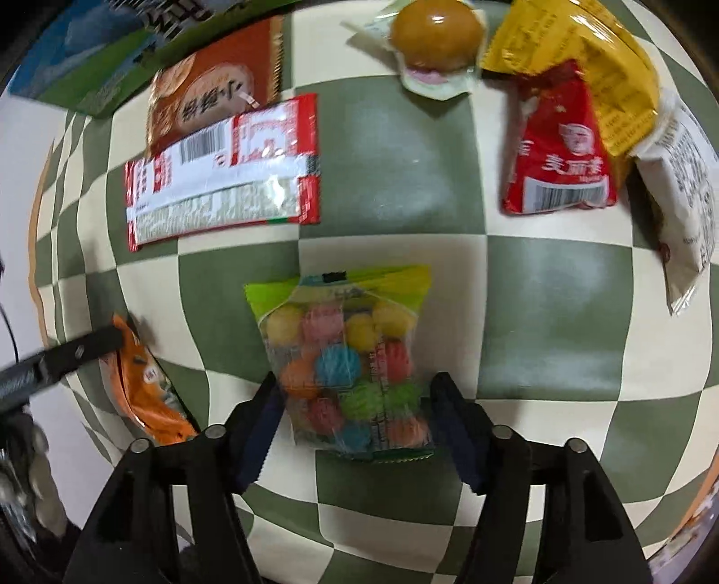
Question: Is the separation between the green-and-cream checkered cloth @ [396, 179] and the camera under 2 inches?
Answer: No

Question: Please tell me whether the red sachet @ [557, 152] or the red-and-white packet @ [224, 170] is farther from the camera.
Answer: The red-and-white packet

Question: Determine the distance from the red sachet @ [557, 152] to the green-and-cream checkered cloth @ [396, 179].
Answer: 2.7 inches

Question: Depth reading at pixel [350, 431]?
Answer: 4.3 inches

